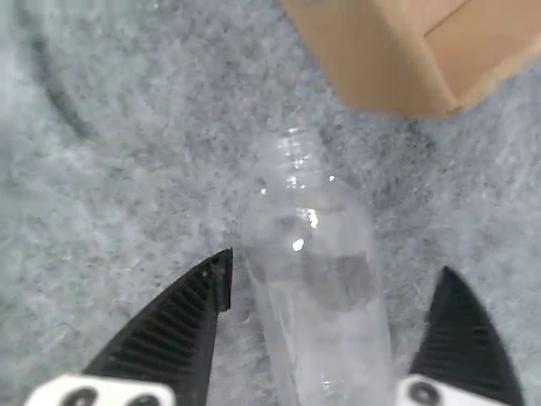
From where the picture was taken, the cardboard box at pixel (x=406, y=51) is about 3 in away.
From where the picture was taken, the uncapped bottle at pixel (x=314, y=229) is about 5 in away.
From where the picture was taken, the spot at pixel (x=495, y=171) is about 6 in away.
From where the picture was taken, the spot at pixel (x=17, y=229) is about 5 in away.
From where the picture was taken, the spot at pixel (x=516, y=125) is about 6 in away.
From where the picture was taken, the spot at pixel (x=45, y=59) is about 4 in away.
